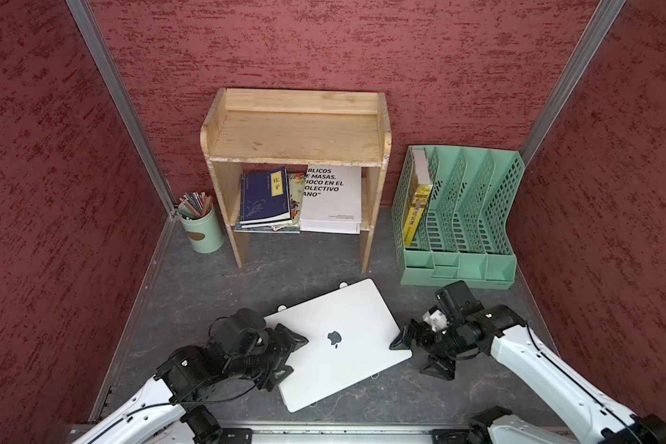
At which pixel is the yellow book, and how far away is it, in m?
(411, 228), 1.048 m
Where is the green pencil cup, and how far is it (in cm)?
(209, 239), 106.6 cm
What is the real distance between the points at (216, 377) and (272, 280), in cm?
52.1
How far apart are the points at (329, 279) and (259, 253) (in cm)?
24.6
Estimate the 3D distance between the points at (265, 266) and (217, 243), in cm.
17.5
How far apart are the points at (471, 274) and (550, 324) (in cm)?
27.3
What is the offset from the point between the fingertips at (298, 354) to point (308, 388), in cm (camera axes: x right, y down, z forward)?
2.1, 7.2, 0.2
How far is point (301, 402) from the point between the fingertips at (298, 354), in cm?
9.7
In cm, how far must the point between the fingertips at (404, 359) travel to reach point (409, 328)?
10.2
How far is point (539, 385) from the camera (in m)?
0.494
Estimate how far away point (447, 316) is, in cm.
68.3
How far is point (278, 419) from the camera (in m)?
0.793
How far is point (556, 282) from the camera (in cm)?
96.3
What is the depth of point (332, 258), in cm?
109.3
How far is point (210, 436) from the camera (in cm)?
64.9
